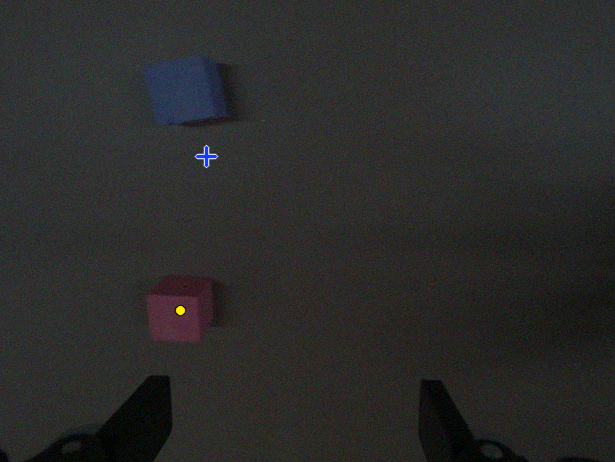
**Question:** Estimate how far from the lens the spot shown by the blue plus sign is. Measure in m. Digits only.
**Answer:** 0.501

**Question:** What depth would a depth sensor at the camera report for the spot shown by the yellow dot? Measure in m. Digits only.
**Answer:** 0.491

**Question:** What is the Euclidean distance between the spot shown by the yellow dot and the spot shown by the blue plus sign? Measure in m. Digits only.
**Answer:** 0.181

